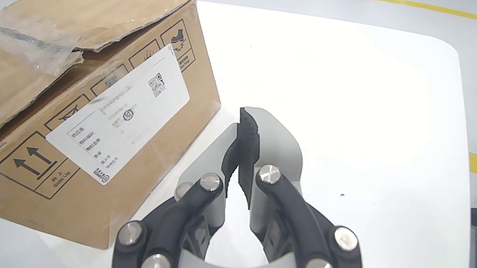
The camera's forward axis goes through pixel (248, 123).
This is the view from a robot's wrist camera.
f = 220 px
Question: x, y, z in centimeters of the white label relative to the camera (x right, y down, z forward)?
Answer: [-10.9, -0.4, 19.3]

